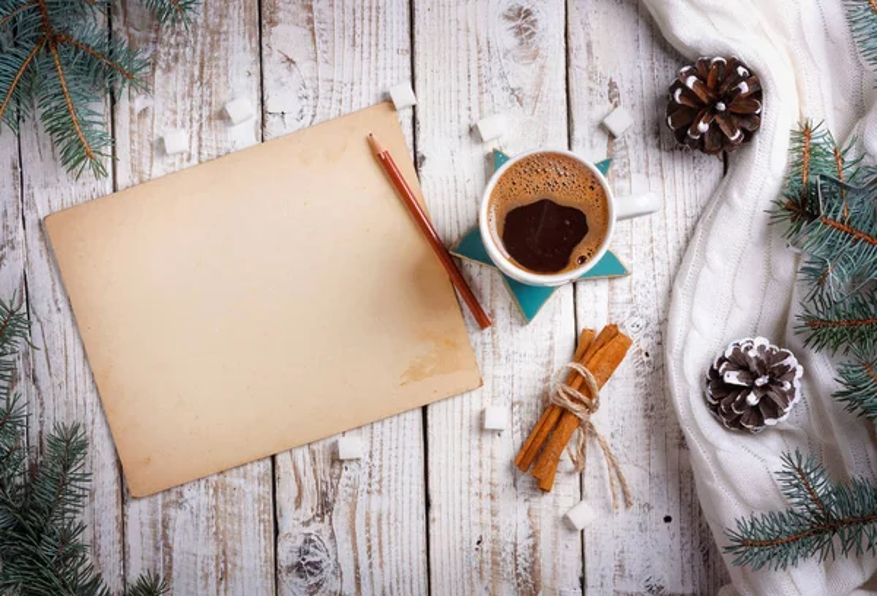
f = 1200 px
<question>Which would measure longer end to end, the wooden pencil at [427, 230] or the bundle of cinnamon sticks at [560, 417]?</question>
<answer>wooden pencil</answer>
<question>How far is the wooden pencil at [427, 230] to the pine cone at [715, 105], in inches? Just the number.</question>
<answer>7</answer>
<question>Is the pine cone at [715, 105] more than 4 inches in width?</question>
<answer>No.</answer>
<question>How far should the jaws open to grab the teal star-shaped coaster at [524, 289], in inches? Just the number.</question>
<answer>4</answer>
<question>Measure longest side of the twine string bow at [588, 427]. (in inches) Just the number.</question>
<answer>4</answer>
